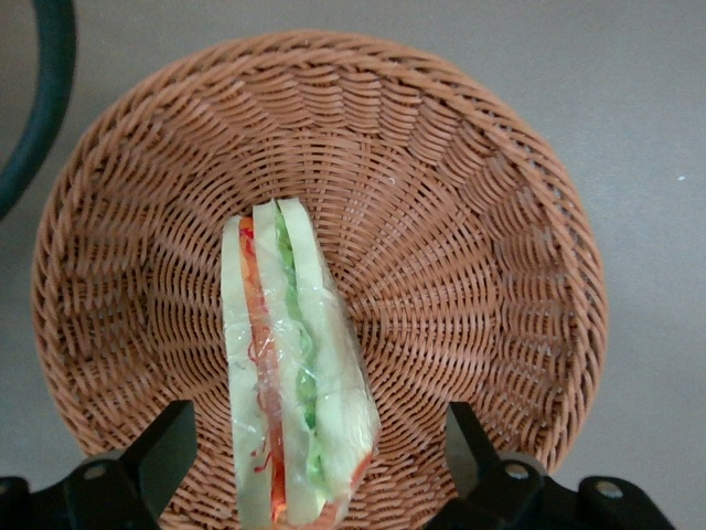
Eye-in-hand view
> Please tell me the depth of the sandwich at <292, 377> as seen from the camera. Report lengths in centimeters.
around 17.3cm
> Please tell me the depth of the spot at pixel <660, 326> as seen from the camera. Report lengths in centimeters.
around 26.1cm
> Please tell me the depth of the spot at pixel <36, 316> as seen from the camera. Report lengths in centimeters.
around 22.4cm
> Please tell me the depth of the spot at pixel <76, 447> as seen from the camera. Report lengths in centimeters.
around 30.5cm
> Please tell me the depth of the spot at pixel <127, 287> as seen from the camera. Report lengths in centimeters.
around 25.5cm
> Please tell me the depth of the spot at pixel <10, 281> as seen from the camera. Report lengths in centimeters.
around 27.9cm
